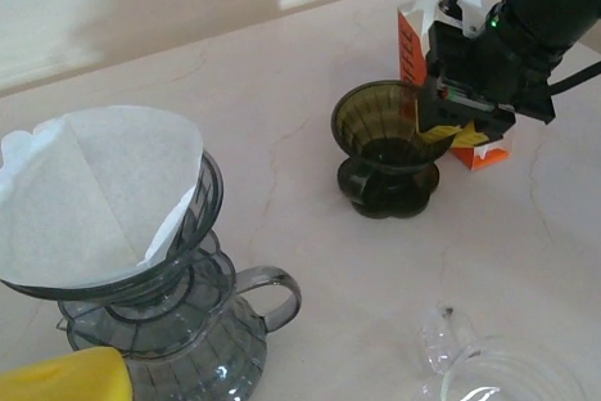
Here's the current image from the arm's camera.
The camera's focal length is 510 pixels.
(1) How much do the fingers need to go left or right to get in line with the white coffee filter at pixel (x=95, y=192), in millimeters?
Solution: left: 148 millimeters
(2) Quick sanity check: is the dark olive dripper at pixel (x=384, y=134) closer than 730 millimeters to the end effector tips?
Solution: yep
(3) What is the distance between the camera and the white coffee filter at pixel (x=95, y=192), in millimeters?
Solution: 263 millimeters
